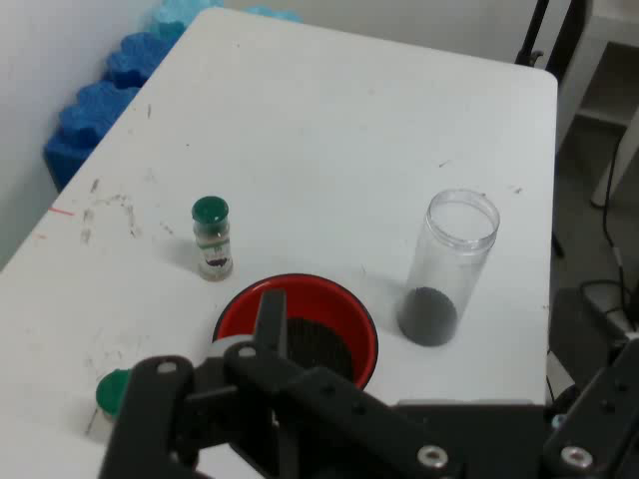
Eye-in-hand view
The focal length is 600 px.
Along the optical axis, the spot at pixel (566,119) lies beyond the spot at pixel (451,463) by 1313 mm.
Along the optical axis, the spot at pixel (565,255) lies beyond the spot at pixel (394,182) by 598 mm.
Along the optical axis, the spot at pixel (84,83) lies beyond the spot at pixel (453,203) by 440 mm.
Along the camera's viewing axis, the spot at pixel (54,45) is 880 mm out.
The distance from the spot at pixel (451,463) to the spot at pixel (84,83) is 1002 mm.
